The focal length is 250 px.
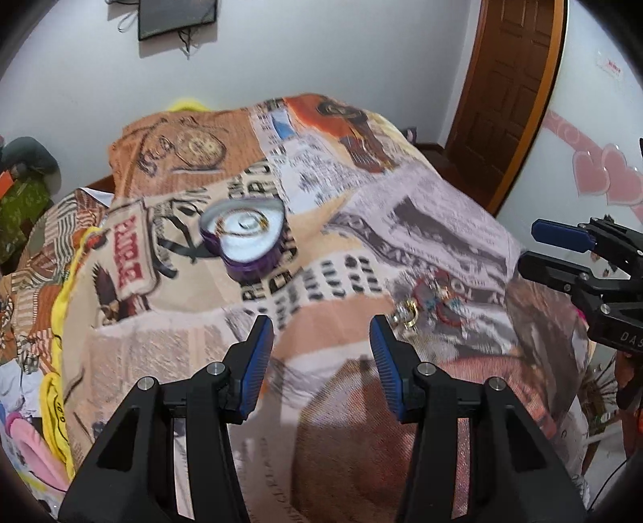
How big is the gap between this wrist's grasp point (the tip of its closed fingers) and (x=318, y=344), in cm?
4.2

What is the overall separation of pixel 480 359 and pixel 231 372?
160 mm

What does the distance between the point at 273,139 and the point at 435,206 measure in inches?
18.17

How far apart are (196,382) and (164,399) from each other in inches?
0.59

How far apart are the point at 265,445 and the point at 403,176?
1.338 ft

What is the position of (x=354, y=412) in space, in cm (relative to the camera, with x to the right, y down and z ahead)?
(1.9, 9.1, 12.6)

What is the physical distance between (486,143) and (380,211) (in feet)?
6.280

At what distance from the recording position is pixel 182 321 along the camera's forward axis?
19.9 centimetres

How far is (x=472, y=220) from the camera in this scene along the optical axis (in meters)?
0.326

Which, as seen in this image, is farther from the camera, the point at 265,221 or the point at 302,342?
the point at 265,221

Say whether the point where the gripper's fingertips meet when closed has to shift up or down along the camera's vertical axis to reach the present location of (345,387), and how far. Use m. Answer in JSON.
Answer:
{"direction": "down", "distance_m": 0.045}

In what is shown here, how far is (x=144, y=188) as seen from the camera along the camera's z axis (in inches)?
15.29

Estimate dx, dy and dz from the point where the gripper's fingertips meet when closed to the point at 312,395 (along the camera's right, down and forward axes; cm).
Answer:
(-0.6, 4.9, 0.5)

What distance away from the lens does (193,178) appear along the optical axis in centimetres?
43.5

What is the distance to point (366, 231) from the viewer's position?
0.252m

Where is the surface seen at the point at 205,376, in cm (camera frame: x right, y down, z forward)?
(-3.9, 3.9, 6.9)

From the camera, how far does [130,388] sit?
0.473 feet

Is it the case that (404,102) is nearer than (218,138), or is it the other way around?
(218,138)

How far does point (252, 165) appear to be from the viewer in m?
0.364

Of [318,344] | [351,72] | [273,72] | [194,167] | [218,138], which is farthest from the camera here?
[351,72]

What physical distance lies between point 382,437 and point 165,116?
29.26 inches

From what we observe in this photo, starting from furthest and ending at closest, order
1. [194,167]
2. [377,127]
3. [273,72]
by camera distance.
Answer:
[273,72]
[377,127]
[194,167]

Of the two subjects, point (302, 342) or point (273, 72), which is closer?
point (302, 342)

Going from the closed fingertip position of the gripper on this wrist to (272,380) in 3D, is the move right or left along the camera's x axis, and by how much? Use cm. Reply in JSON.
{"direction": "left", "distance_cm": 3.4}

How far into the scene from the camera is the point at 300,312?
0.186 metres

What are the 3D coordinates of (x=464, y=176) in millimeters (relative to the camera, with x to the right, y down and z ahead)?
(1238, -715, 1807)

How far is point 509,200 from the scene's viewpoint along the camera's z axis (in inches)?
39.59
